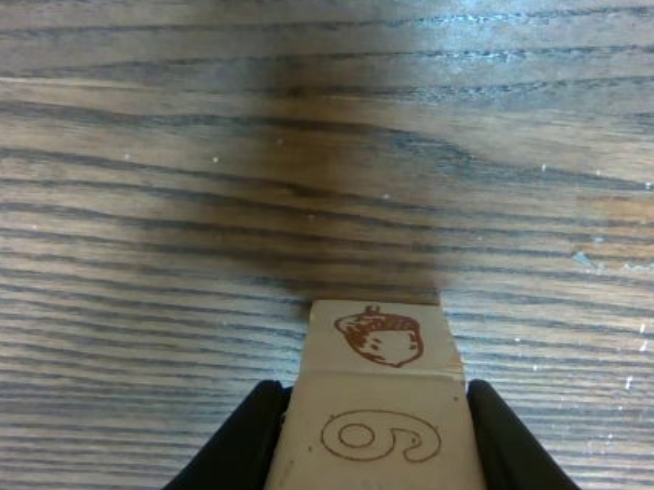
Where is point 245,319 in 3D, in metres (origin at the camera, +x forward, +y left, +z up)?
(0.121, 0.019, -0.017)

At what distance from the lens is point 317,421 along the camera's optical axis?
0.08 meters

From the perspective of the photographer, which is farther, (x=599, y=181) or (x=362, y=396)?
(x=599, y=181)

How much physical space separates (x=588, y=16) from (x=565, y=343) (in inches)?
2.92

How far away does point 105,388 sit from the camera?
129mm

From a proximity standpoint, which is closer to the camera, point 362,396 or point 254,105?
point 362,396

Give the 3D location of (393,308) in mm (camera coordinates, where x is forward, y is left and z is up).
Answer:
(115, -15, -14)

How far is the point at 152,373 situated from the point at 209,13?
0.08 meters

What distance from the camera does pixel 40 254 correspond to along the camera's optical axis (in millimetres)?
118

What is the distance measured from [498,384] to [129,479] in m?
0.10

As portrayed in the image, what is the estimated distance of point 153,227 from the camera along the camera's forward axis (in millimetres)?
115

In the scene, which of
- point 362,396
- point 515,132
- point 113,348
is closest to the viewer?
point 362,396

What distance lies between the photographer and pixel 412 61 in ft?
0.33

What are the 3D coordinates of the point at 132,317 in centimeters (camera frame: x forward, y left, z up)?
(12.2, 4.6, -1.7)

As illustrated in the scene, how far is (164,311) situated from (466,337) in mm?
72

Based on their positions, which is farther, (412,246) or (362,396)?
(412,246)

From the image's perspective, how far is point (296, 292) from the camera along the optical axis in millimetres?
118

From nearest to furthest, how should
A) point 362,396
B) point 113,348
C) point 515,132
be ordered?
point 362,396 → point 515,132 → point 113,348

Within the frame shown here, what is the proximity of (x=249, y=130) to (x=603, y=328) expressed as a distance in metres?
0.10

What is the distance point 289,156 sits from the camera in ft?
0.35

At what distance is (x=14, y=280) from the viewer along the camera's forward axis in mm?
121

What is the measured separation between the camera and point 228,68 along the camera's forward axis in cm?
10.3
